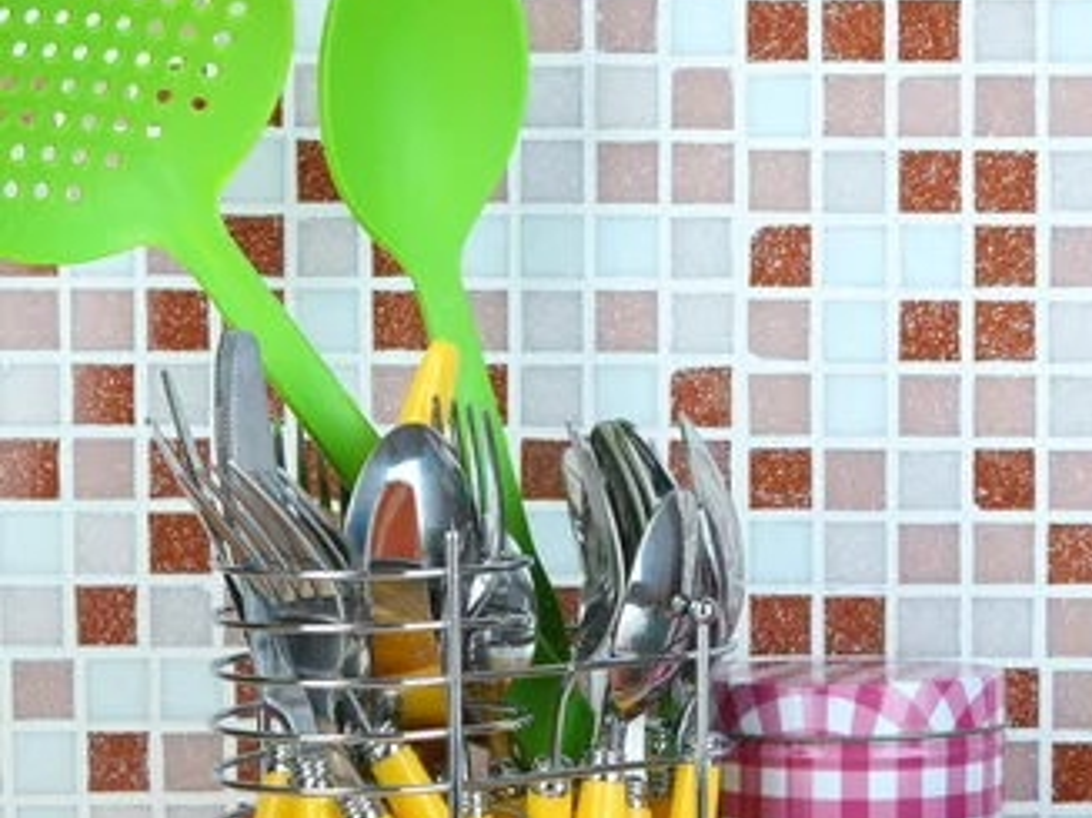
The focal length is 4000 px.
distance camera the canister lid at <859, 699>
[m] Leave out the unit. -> 1.094
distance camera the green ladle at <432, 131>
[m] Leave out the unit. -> 1.122
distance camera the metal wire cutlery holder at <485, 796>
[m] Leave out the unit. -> 1.071
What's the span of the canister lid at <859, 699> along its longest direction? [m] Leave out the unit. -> 0.078
